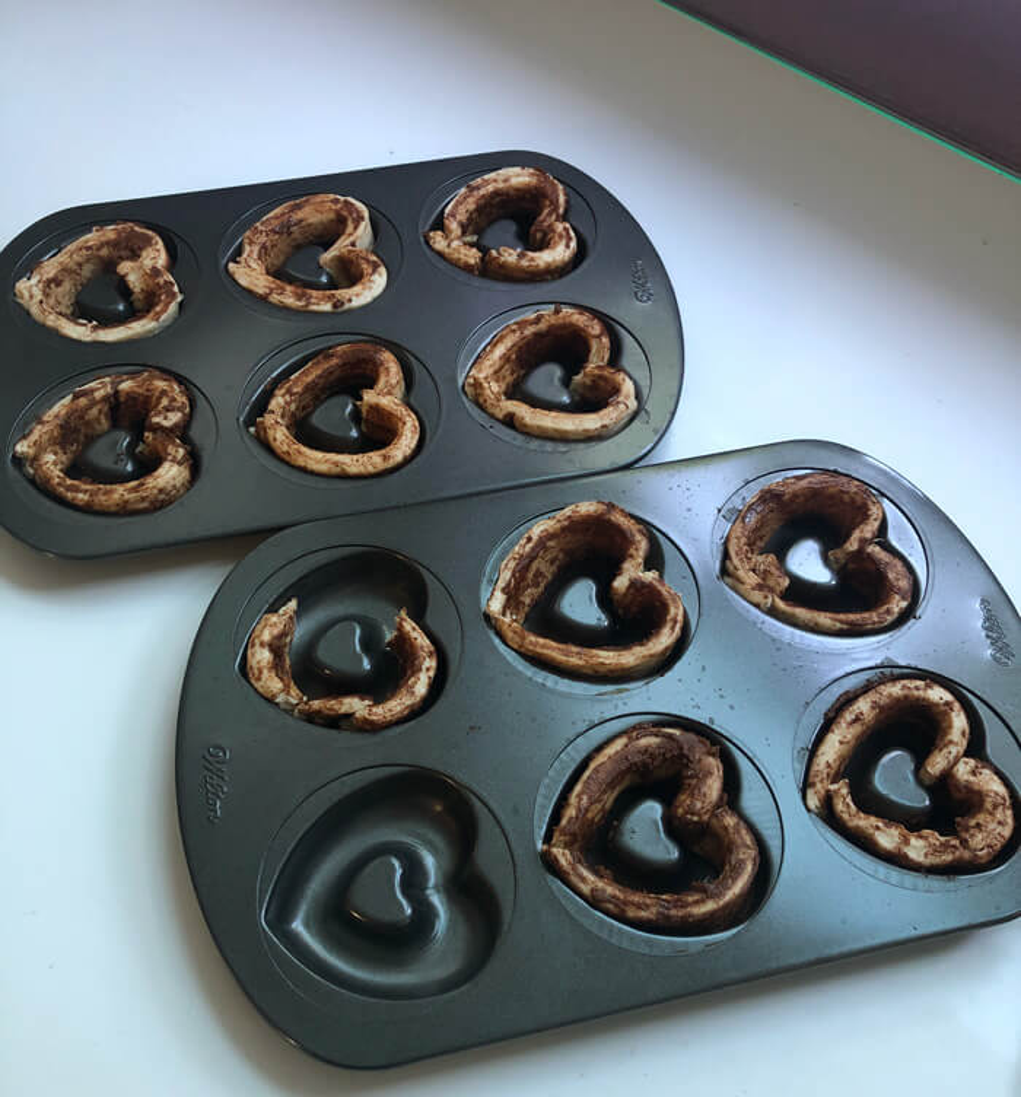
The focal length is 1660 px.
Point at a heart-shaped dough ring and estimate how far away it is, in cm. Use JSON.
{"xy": [680, 817], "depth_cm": 61.6}
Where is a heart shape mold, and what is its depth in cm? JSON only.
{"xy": [390, 890], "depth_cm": 60.7}
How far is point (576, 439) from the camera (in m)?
0.724
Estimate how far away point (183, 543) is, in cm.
69.1
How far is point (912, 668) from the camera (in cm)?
65.1
